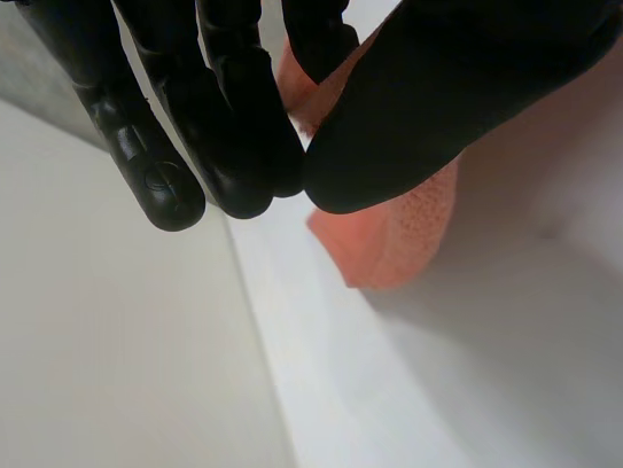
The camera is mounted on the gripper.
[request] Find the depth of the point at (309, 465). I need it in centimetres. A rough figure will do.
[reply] 36 cm.
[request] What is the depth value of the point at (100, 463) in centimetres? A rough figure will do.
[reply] 29 cm.
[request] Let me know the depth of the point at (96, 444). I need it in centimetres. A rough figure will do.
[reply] 30 cm.
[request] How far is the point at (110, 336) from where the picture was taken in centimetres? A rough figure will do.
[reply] 38 cm.
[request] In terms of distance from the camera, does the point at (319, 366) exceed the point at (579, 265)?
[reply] Yes.
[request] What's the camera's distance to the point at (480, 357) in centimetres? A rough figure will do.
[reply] 27 cm.
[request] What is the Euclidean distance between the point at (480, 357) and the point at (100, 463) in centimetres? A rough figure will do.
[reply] 25 cm.
